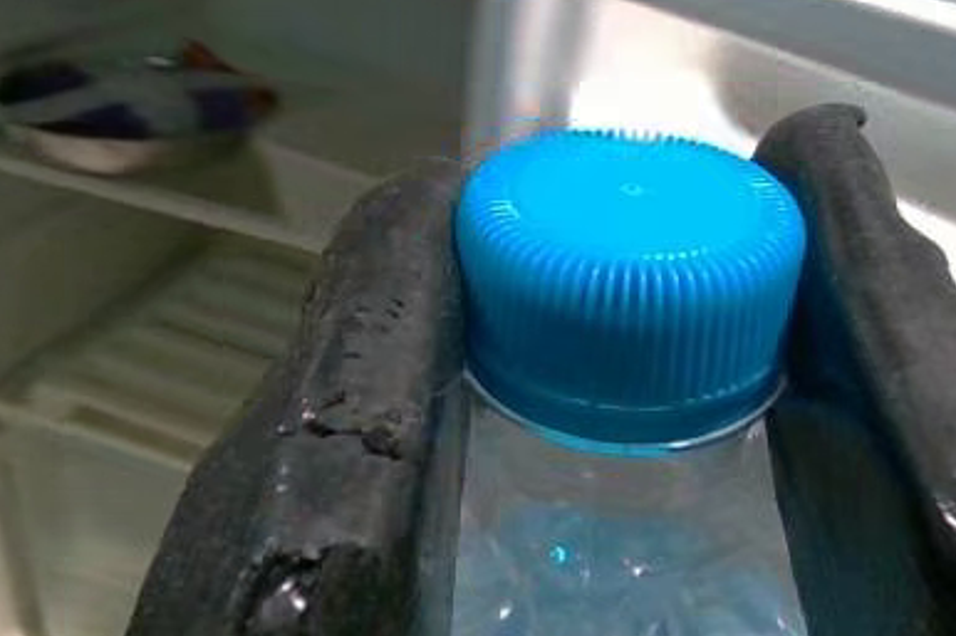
how wide is the blue cap @ (630, 263), more than 1.1 centimetres?
A: No
B: Yes
=> B
Give me the depth of the blue cap @ (630, 263).
A: 11.6 centimetres
B: 7.3 centimetres
C: 18.5 centimetres
=> B
